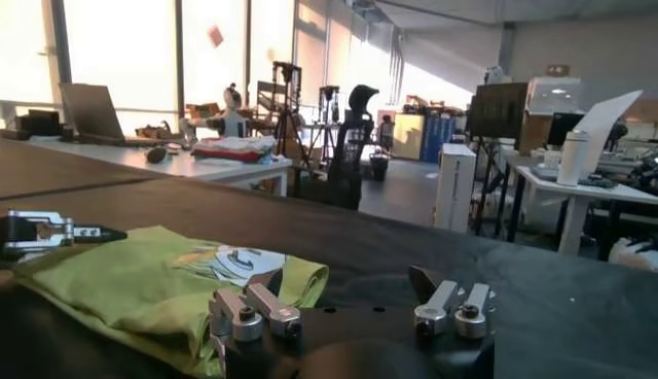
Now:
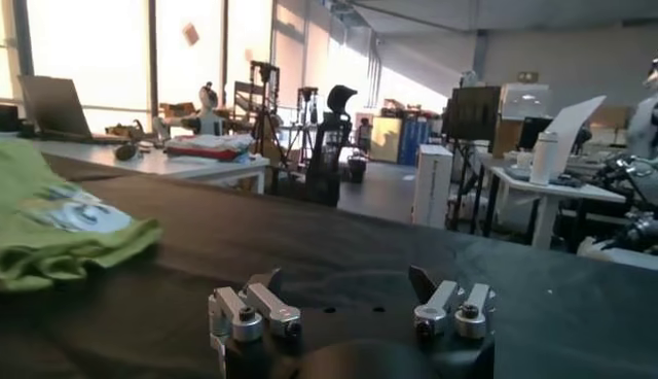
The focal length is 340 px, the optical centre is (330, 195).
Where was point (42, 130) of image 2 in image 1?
[80, 134]
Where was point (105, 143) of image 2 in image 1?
[137, 146]
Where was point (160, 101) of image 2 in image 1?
[187, 102]
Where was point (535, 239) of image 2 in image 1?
[563, 241]
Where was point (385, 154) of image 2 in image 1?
[407, 152]
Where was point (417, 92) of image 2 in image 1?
[441, 87]
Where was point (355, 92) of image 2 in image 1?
[376, 91]
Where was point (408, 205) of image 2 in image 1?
[430, 205]
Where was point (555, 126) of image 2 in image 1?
[587, 122]
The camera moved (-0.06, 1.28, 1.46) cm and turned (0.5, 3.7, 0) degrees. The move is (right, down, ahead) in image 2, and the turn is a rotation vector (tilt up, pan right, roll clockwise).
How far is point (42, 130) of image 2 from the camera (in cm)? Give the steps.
In image 1: (80, 134)
Lens distortion: small
Corrected for the turn = (80, 134) rotated by (-0.5, -3.7, 0) degrees = (45, 134)
Parallax in y = 134 - 130 = 4 px, too small to triangulate
Depth ~ 150.0 cm
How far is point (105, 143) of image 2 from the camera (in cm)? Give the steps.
In image 1: (137, 146)
Lens distortion: small
Corrected for the turn = (137, 146) rotated by (-0.5, -3.7, 0) degrees = (107, 147)
Parallax in y = 147 - 143 = 4 px, too small to triangulate
Depth ~ 145.5 cm
